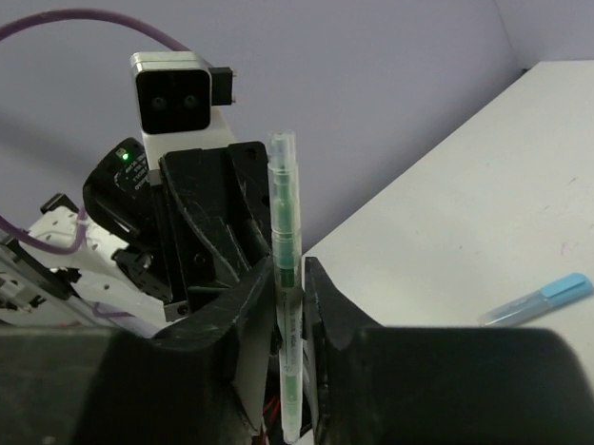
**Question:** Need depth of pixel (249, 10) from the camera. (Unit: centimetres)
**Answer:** 62.7 centimetres.

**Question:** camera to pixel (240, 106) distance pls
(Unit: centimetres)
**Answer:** It's 67.7 centimetres away.

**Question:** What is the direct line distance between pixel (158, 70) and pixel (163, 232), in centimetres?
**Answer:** Around 9.0 centimetres, point to point.

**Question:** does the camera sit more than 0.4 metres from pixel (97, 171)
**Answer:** no

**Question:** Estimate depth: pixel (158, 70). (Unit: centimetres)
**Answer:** Depth: 19.8 centimetres.

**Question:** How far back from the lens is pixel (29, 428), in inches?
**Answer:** Roughly 1.2 inches.

